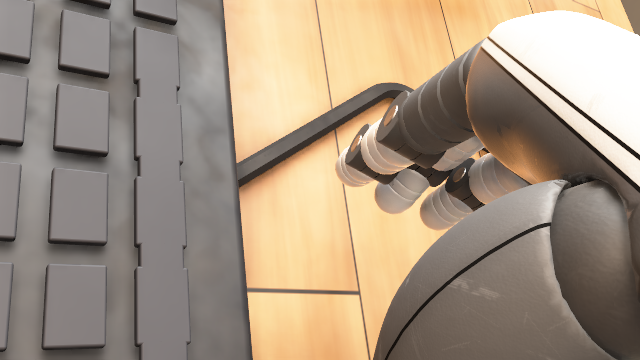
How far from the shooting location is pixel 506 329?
10.0cm

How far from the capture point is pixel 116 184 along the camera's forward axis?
26.8 cm

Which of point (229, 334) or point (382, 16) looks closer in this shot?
point (229, 334)

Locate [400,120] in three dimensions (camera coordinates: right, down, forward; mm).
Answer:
(29, -22, 216)

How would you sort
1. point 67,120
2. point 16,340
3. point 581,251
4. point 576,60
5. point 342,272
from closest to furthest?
point 581,251, point 576,60, point 16,340, point 67,120, point 342,272

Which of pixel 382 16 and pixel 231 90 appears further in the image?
pixel 382 16

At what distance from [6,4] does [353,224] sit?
0.699ft

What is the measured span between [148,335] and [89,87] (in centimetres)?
12.0

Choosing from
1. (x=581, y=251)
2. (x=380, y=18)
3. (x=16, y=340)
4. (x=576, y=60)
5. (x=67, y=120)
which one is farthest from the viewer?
(x=380, y=18)

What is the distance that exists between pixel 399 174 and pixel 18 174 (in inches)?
6.44

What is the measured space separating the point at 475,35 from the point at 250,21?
0.736 ft

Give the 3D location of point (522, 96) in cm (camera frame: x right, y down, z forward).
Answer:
(4.4, -1.8, 13.1)

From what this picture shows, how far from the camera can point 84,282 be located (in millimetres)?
238

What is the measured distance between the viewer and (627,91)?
10.4cm

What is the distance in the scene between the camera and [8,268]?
22.6cm

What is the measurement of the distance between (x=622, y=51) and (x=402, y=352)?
7.2 cm

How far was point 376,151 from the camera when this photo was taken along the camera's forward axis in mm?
240

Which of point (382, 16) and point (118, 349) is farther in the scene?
point (382, 16)

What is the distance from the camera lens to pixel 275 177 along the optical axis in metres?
0.344

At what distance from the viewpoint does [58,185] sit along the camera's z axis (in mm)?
249

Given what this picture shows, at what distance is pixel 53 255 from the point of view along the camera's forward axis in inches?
9.50

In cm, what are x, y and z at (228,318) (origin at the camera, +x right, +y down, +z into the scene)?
(-4.1, 6.2, 26.8)

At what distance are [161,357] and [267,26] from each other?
0.231 metres
